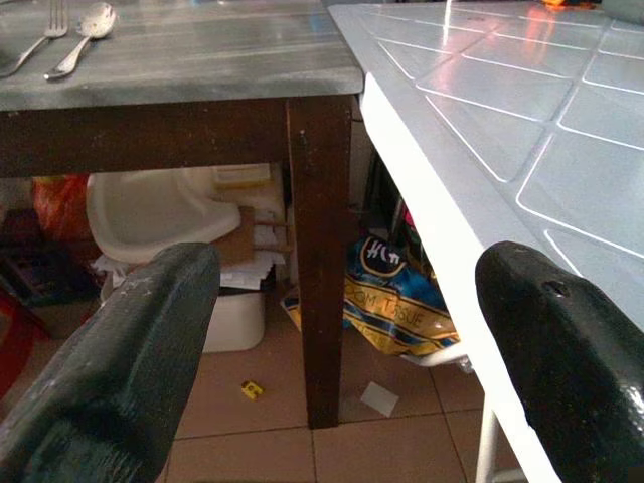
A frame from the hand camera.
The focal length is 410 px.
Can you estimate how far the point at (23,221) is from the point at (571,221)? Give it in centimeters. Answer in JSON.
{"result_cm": 113.5}
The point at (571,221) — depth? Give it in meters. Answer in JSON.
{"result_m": 0.174}
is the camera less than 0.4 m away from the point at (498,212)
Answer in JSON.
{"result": true}
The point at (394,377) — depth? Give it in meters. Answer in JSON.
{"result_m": 0.915}
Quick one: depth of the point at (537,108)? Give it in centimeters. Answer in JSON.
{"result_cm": 27.8}
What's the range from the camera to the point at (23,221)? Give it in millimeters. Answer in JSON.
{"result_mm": 961}
